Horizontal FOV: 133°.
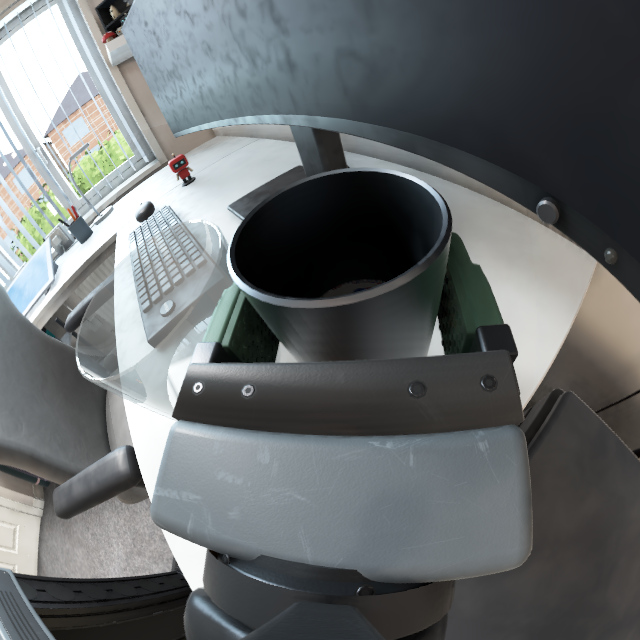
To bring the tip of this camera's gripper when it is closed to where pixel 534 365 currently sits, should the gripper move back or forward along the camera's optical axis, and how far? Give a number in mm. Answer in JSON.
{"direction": "forward", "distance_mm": 52}

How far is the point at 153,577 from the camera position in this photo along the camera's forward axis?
1.336ft

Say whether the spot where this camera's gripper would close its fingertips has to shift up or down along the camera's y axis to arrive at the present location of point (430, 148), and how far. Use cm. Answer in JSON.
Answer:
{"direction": "up", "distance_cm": 6.7}

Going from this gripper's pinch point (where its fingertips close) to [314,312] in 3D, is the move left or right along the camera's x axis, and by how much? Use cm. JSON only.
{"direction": "left", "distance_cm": 1.7}

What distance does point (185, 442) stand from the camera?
6.4 cm

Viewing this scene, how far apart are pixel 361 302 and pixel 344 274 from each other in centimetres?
9.7

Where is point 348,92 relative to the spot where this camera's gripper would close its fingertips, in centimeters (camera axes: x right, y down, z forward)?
(0.3, -12.4, 0.7)

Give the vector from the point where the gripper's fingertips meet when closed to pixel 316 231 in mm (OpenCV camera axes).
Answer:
(-17, -22, 6)

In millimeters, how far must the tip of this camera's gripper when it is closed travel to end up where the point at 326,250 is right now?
25

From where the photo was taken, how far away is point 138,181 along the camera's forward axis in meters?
1.026

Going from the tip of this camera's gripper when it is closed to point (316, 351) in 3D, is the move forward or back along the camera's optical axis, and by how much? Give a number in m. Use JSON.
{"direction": "back", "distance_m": 0.038}

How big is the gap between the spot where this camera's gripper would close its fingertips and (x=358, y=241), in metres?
0.024

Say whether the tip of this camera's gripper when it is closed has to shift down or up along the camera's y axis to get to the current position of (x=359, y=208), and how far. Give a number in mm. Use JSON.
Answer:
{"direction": "up", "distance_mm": 31}

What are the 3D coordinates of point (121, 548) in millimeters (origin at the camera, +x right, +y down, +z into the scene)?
(-959, 1104, 749)

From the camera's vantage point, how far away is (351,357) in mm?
90

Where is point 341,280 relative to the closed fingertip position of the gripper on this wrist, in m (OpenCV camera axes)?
(-0.003, -0.001, 0.035)

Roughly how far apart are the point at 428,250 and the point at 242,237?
0.076 metres

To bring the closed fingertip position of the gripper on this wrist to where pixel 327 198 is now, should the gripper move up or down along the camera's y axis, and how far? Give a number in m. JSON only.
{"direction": "up", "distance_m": 0.035}

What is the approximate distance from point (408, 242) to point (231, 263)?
0.267ft

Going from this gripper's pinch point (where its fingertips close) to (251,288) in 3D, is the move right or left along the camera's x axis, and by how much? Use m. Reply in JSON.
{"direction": "left", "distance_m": 0.035}
